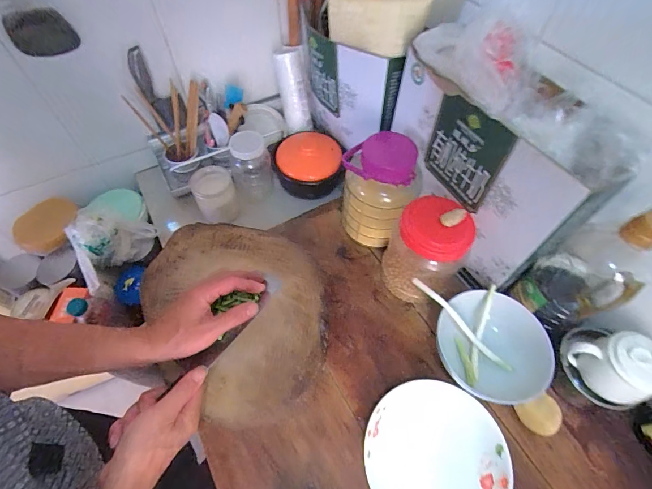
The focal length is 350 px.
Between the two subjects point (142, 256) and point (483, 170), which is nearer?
point (483, 170)

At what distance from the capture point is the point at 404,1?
1.939 feet

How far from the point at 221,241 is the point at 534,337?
0.542 meters

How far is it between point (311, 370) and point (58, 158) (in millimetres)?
779

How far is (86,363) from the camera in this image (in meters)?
0.399

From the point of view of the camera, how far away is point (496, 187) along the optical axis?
1.682 ft

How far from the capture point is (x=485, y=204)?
547 mm

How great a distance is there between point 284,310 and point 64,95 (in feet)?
2.123

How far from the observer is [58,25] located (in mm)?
609

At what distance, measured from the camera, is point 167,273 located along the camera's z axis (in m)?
0.577

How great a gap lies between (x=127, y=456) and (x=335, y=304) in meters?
0.394

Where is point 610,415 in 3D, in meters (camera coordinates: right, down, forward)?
(0.471, 0.283, 0.578)

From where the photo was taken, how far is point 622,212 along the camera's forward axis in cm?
49.1

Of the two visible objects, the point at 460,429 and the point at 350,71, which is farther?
the point at 350,71

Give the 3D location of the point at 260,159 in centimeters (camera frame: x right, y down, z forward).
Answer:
(-14.4, -18.6, 76.9)

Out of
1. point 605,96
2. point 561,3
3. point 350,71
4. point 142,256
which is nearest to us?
point 605,96

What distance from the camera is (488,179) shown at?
0.528 m

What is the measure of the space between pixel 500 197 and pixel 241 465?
21.62 inches

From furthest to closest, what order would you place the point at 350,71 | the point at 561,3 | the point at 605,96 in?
the point at 350,71, the point at 561,3, the point at 605,96

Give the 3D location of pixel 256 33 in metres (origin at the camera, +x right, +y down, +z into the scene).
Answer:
(-0.185, -0.561, 0.927)

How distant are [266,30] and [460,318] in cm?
81.6

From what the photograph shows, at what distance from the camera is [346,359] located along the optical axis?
0.617 meters
